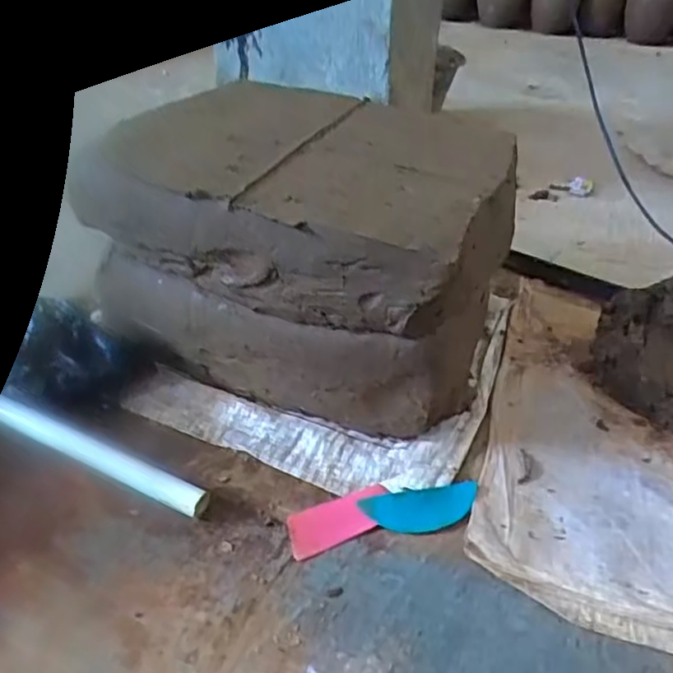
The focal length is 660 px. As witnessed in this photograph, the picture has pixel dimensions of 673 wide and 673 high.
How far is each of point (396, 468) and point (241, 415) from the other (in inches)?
6.92

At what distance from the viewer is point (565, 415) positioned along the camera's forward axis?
738mm

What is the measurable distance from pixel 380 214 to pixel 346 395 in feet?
0.60

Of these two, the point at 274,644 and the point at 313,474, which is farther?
the point at 313,474

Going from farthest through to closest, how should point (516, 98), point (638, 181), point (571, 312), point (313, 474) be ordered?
1. point (516, 98)
2. point (638, 181)
3. point (571, 312)
4. point (313, 474)

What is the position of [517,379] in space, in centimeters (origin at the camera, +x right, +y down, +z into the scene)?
(21.7, 5.2, 79.0)

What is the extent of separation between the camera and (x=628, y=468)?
0.67 meters

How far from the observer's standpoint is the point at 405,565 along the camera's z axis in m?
0.57

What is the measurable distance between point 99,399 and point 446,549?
38.2cm

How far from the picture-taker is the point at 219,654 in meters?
0.49

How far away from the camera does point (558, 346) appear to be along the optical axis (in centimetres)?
83.1

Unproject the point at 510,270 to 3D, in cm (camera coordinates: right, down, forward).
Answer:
(26.6, -10.1, 100.3)

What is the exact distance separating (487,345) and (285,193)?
0.37 meters

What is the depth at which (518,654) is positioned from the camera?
0.51 meters

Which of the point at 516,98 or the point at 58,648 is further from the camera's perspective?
the point at 516,98

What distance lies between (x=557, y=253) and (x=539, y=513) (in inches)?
22.32

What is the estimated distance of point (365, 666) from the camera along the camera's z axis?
0.49 metres

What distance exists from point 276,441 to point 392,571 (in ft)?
0.60

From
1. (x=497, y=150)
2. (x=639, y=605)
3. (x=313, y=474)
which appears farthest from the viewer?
(x=497, y=150)

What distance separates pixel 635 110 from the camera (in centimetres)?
205.4

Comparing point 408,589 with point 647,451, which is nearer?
point 408,589

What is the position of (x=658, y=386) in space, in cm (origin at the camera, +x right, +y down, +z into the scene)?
(35.2, 5.4, 71.8)

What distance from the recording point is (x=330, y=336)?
24.48 inches
